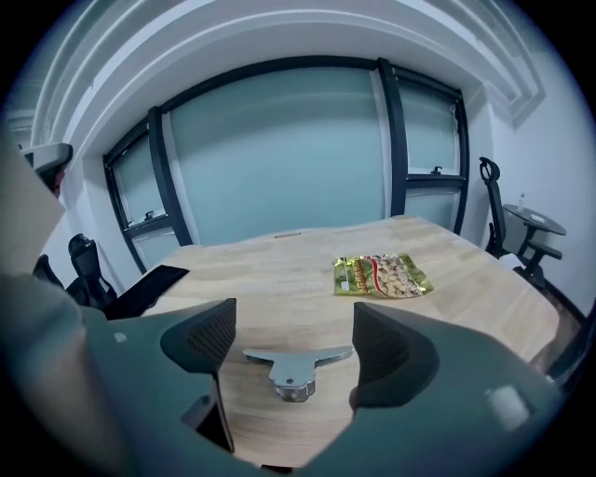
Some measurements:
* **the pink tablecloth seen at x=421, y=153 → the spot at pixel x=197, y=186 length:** Not in view
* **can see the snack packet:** True
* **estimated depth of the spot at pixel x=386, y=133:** 725 mm
